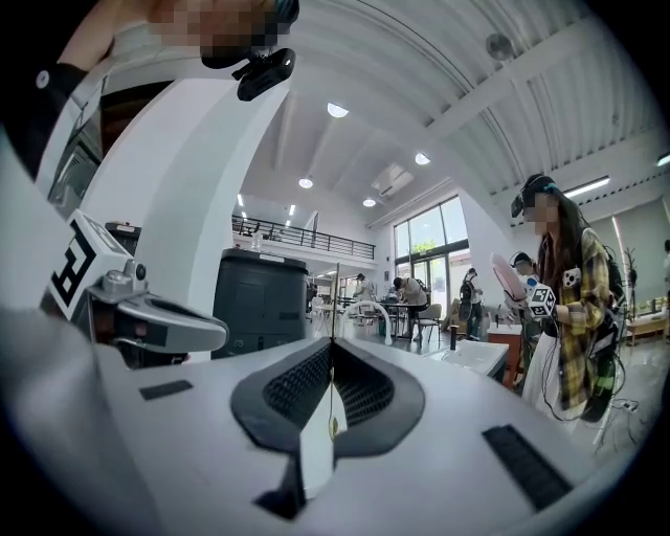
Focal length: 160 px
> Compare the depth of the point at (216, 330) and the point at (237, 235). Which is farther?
the point at (237, 235)
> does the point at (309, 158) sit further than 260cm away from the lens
yes
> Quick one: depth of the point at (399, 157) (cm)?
423cm
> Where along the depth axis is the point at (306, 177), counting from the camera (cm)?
547cm
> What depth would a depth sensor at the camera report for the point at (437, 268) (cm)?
467cm
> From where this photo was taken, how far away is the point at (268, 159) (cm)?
486cm
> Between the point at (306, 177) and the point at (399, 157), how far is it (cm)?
334cm
